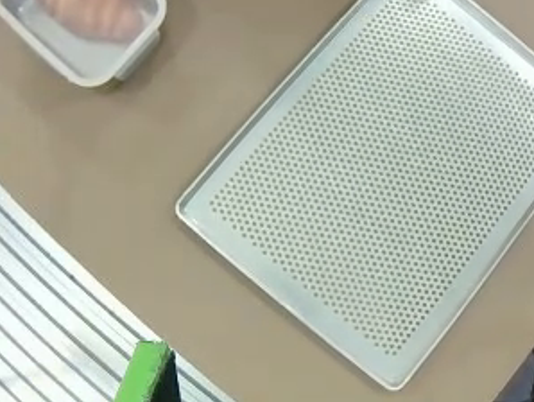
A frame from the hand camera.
To end up at the tray located at (373,192), should the golden croissant-shaped bread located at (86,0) be nudged left or right? -> right
To reach the tray located at (373,192), which vertical direction in the picture must the golden croissant-shaped bread travel? -> down
Would the robot find the tray located at (373,192) narrow enough for its fingers, which open to 850 millimetres? Return a boolean. -> True
